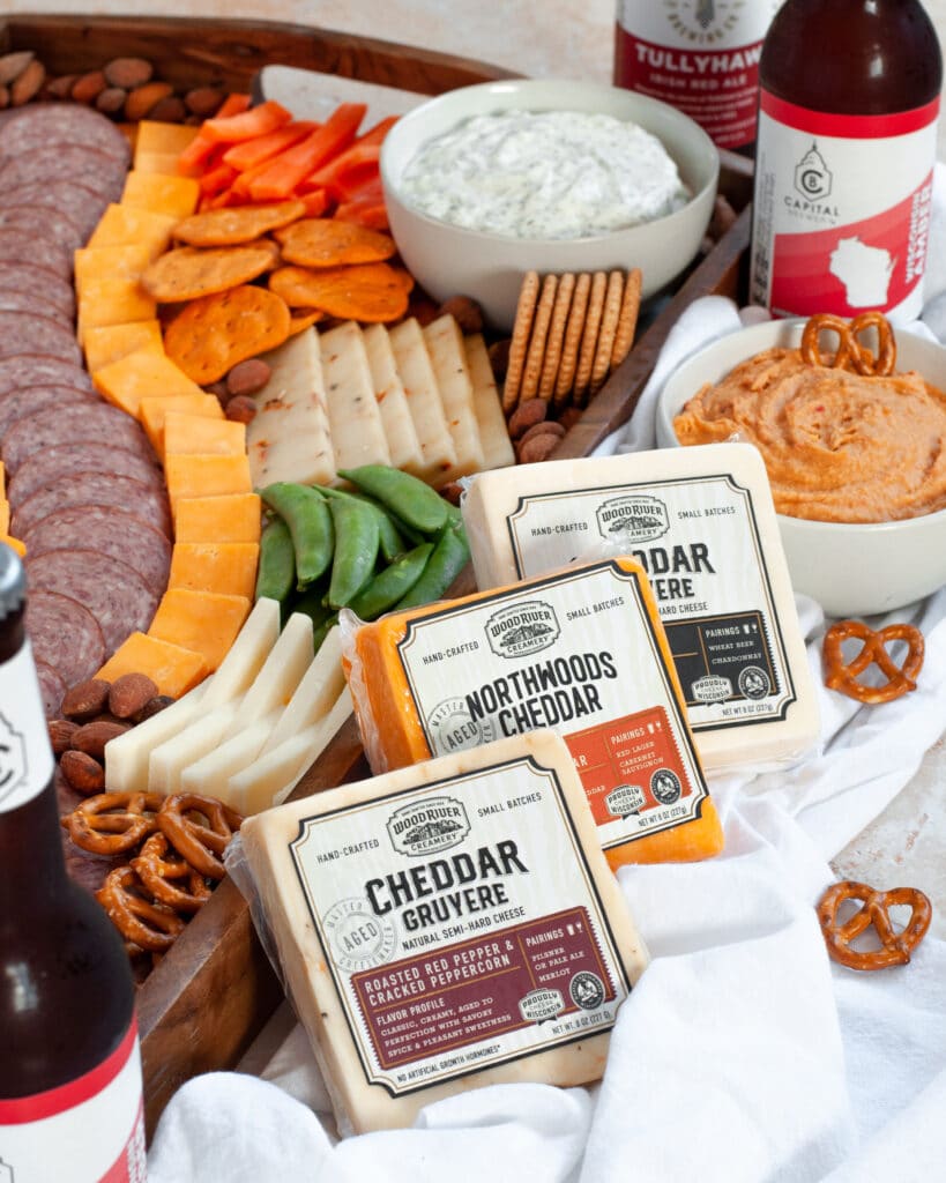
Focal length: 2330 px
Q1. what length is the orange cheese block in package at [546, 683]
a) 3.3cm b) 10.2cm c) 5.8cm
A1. b

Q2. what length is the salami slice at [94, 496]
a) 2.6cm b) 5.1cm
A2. b

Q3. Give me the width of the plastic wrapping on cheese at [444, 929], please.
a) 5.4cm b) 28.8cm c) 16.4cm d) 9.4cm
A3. d

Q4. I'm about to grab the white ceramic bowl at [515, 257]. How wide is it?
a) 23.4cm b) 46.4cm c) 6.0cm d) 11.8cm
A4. d

